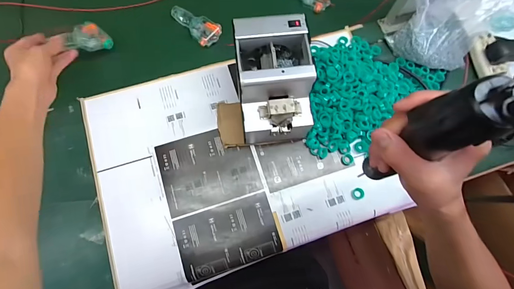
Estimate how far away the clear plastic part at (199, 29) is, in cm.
63.6
